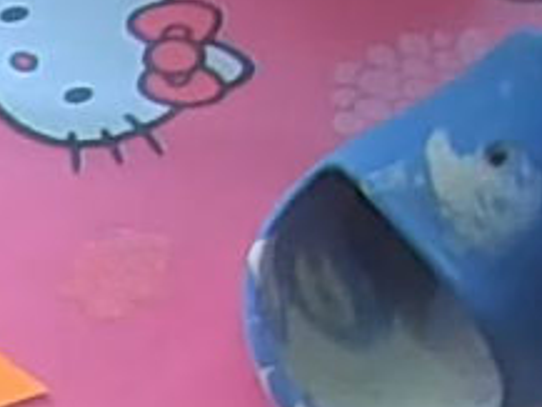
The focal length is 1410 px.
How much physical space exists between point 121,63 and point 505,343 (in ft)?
0.494

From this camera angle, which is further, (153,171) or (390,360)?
(153,171)

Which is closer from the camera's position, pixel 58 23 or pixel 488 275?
pixel 488 275

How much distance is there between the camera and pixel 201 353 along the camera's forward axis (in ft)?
1.130

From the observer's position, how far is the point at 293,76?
0.404m

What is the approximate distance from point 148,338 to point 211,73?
0.091m

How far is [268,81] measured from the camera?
1.322ft

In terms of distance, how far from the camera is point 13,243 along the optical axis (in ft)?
1.192

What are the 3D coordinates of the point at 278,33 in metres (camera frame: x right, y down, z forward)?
(0.002, -0.050, 0.415)

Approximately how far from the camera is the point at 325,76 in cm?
40.4

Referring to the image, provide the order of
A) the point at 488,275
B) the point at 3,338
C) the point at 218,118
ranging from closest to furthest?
1. the point at 488,275
2. the point at 3,338
3. the point at 218,118

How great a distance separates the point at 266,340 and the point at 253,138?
0.259 feet

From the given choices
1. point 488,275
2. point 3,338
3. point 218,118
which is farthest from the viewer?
point 218,118

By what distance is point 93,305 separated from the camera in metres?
0.352

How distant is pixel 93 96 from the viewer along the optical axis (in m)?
0.395

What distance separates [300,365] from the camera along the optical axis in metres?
0.329

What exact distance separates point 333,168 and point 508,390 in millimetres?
69

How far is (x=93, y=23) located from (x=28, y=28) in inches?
0.74

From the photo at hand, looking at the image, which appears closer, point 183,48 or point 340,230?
point 340,230

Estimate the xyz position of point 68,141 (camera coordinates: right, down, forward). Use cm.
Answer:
(-5.5, -1.7, 38.5)

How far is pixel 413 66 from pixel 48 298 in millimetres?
127

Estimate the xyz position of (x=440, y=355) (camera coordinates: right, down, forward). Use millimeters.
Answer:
(40, 36, 336)

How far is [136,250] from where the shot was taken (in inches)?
14.28
